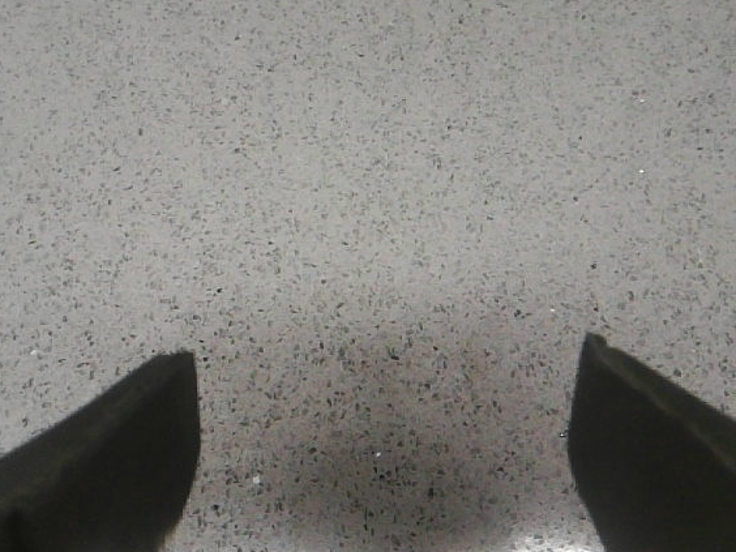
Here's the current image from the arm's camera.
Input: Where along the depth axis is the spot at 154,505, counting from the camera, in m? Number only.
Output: 0.093
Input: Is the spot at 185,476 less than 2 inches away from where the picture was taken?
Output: no
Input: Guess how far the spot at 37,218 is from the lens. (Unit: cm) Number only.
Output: 30.0
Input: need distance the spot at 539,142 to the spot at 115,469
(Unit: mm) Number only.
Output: 261
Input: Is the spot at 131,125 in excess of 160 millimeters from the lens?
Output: yes
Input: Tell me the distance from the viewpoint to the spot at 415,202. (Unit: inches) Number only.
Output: 11.6
